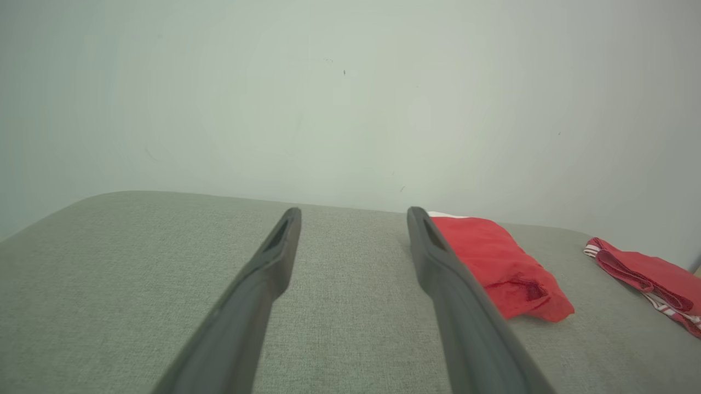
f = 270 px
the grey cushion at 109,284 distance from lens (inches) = 10.2
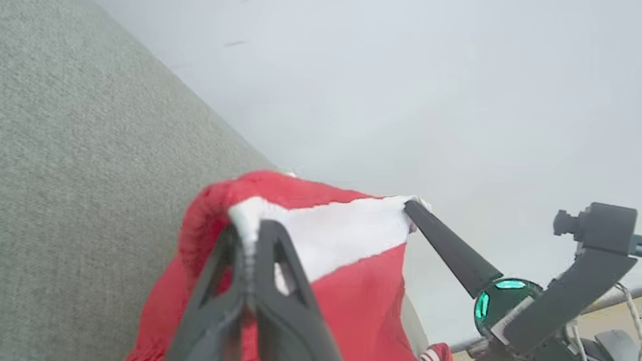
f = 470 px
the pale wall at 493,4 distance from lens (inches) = 20.2
